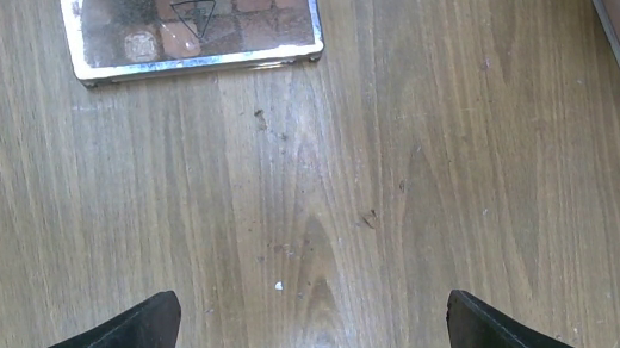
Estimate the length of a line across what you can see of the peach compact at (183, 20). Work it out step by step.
Physical span ≈ 13.0 cm
Endpoints: (67, 33), (316, 7)
Span in the image = √((316 - 67)² + (33 - 7)²) = 250 px
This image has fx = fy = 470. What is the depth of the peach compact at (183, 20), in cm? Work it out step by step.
Depth = focal length · physical span / span in the image = 470 · 13.0 / 250 = 24.4 cm
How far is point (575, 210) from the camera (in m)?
0.297
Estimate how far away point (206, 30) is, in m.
0.246
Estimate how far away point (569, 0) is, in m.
0.297
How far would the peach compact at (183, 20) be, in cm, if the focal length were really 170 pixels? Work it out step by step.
Depth = focal length · physical span / span in the image = 170 · 13.0 / 250 = 8.8 cm
